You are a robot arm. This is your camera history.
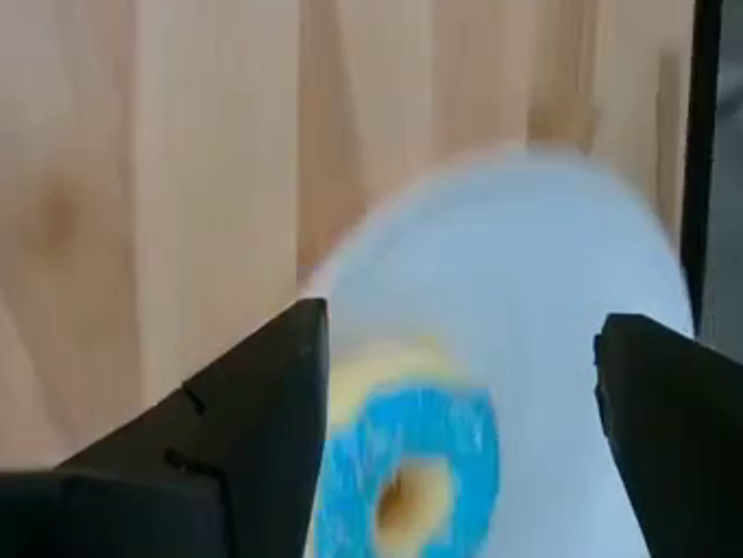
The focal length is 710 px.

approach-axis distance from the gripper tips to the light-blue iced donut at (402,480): 54 millimeters
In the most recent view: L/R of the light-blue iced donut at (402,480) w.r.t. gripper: left
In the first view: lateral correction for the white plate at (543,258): right
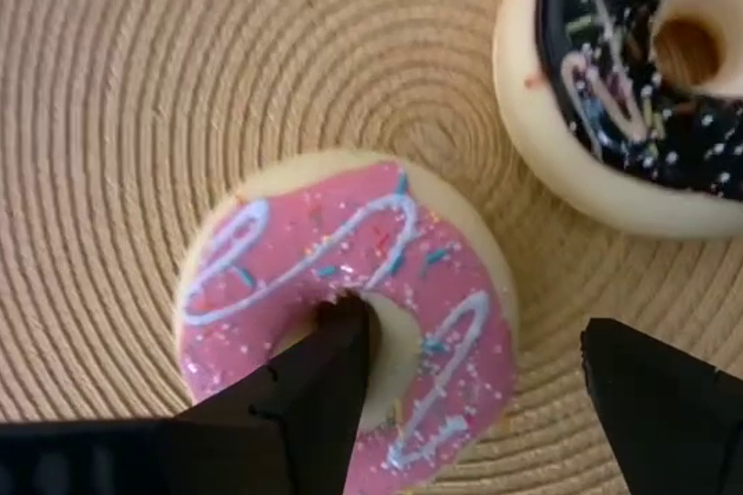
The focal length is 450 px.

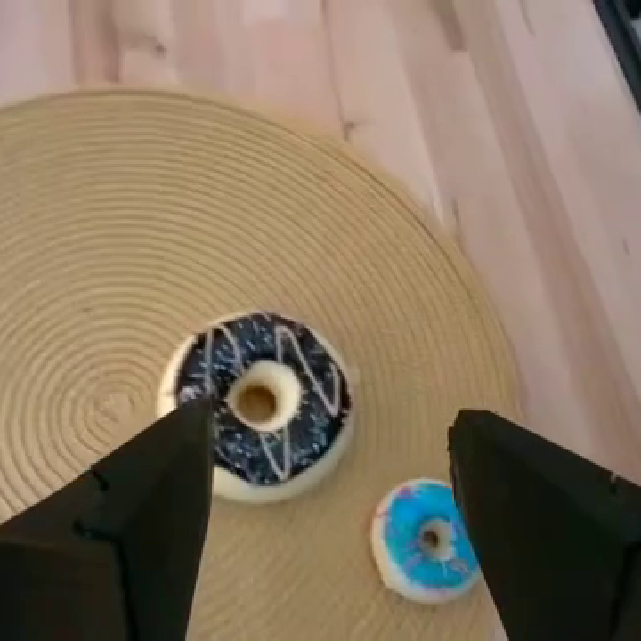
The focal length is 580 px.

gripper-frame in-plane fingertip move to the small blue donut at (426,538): right by 49 millimeters, then down by 112 millimeters
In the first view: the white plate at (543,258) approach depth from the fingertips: 133 millimeters
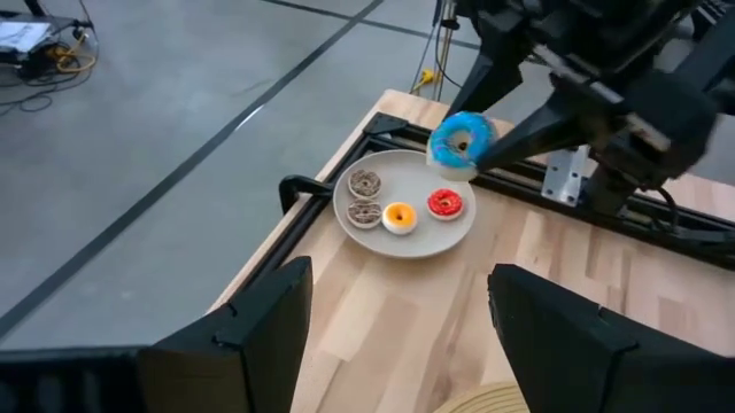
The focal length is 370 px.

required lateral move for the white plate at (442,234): right
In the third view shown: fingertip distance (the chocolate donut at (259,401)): 141 millimeters
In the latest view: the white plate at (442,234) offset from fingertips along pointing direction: 366 millimeters
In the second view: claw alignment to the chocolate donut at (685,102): right by 37 millimeters, then up by 53 millimeters
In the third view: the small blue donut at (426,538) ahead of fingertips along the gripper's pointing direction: 101 millimeters
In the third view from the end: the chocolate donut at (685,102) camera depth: 85 millimeters
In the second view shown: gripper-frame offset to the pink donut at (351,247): left by 28 millimeters, then up by 24 millimeters, then back by 8 millimeters
